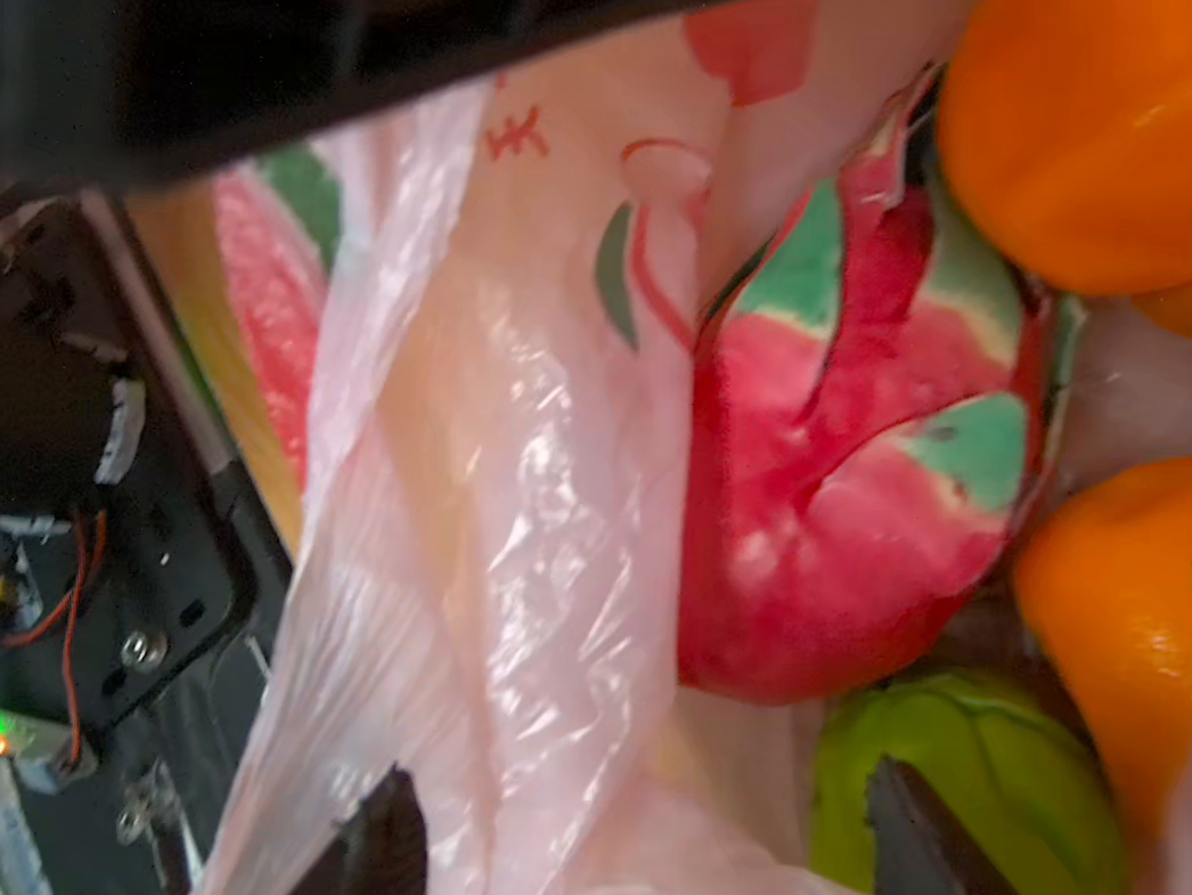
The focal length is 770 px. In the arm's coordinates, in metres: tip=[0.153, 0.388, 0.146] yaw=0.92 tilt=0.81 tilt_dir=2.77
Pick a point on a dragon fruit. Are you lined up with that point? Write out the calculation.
Dragon fruit: at (870, 349)
Spot straight below the gripper: (771, 700)
Offset right in the image ≈ 0.034 m
Offset up in the image ≈ 0.068 m
Image right, in the arm's axes = (cos(yaw), sin(yaw)) = (cos(0.92), sin(0.92)) = (0.606, 0.796)
Image up, in the arm's axes = (-sin(yaw), cos(yaw)) = (-0.796, 0.606)
Move = offset right · image right + offset up · image up = 0.034 · (0.606, 0.796) + 0.068 · (-0.796, 0.606) = (-0.034, 0.068) m
Goal = tip + move = (0.153, 0.388) + (-0.034, 0.068) = (0.119, 0.456) m
Distance to move = √((-0.034)² + 0.068²) = 0.076 m
Lined up (within 0.02 m)? 0.076 ≥ 0.02, so no
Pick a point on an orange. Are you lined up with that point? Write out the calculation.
Orange: at (1135, 572)
Spot straight below the gripper: (771, 700)
Offset right in the image ≈ 0.079 m
Offset up in the image ≈ 0.028 m
Image right, in the arm's axes = (cos(yaw), sin(yaw)) = (cos(0.92), sin(0.92)) = (0.606, 0.796)
Image up, in the arm's axes = (-sin(yaw), cos(yaw)) = (-0.796, 0.606)
Move = offset right · image right + offset up · image up = 0.079 · (0.606, 0.796) + 0.028 · (-0.796, 0.606) = (0.026, 0.080) m
Goal = tip + move = (0.153, 0.388) + (0.026, 0.080) = (0.179, 0.468) m
Distance to move = √(0.026² + 0.080²) = 0.084 m
Lined up (within 0.02 m)? 0.084 ≥ 0.02, so no
